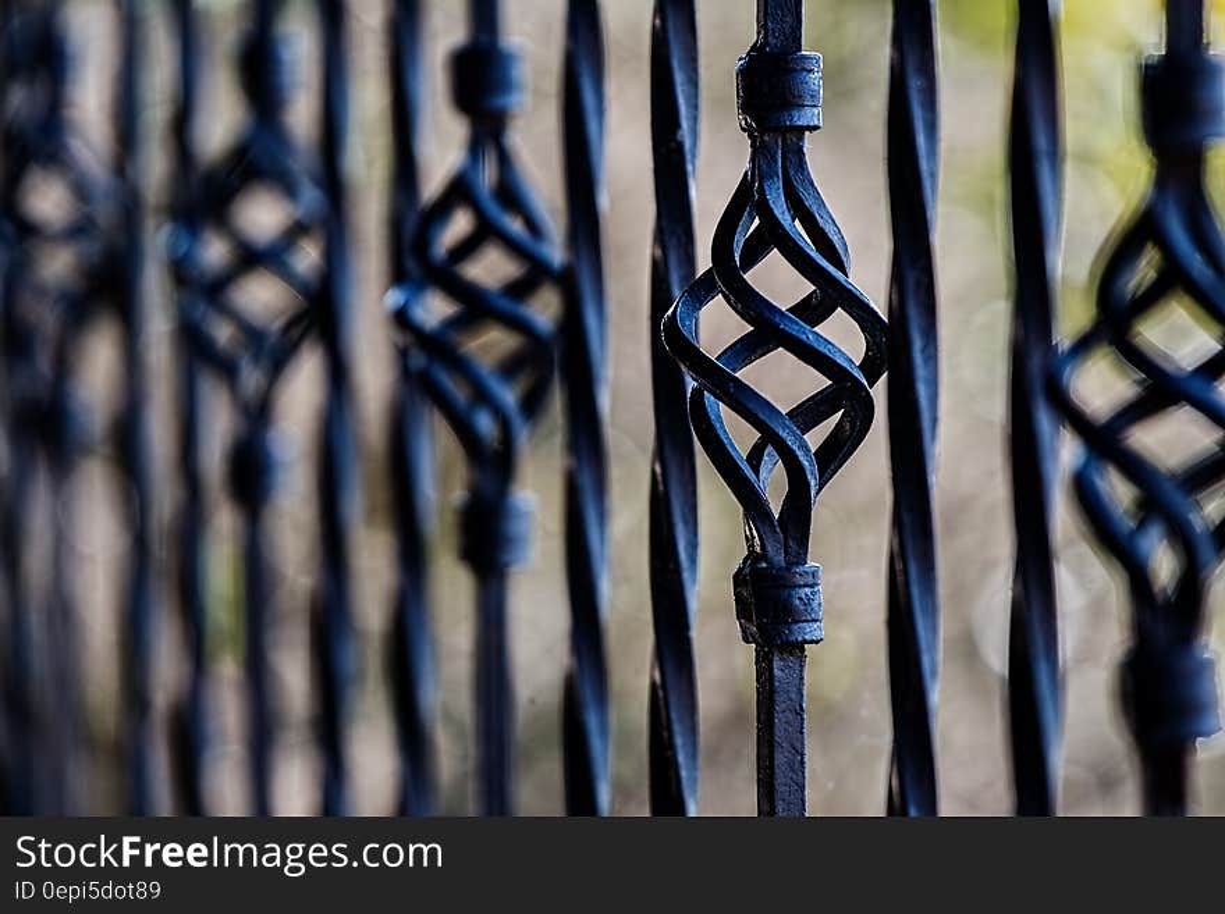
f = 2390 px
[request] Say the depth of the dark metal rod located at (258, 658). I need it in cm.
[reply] 91.9
